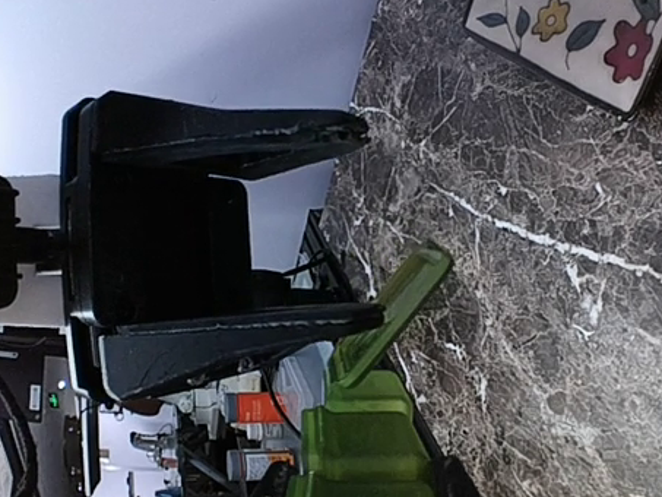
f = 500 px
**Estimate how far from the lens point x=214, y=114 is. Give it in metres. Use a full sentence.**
The depth of point x=214, y=114 is 0.125 metres.

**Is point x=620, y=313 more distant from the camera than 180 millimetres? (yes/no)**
yes

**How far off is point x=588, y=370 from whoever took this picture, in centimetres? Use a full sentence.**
Looking through the camera, point x=588, y=370 is about 26.6 centimetres away.

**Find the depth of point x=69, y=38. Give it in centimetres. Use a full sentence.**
The estimated depth of point x=69, y=38 from the camera is 57.1 centimetres.

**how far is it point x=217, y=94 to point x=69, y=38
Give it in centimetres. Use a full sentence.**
The distance from point x=217, y=94 to point x=69, y=38 is 22.6 centimetres.

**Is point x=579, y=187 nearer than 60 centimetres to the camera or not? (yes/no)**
yes

